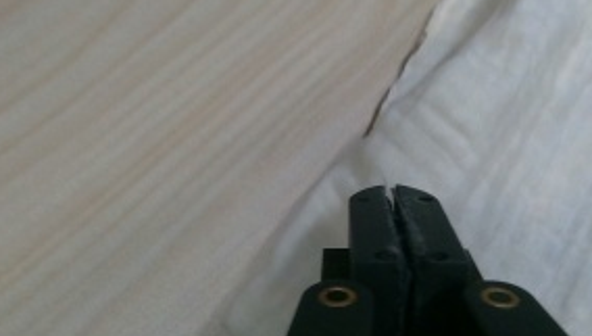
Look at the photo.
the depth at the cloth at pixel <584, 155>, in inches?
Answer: 5.2 inches.
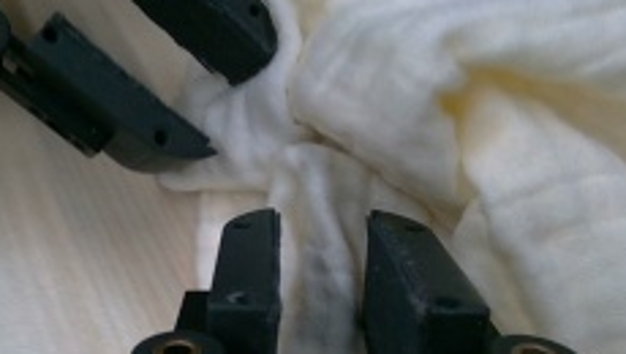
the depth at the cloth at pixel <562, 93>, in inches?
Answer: 3.7 inches.
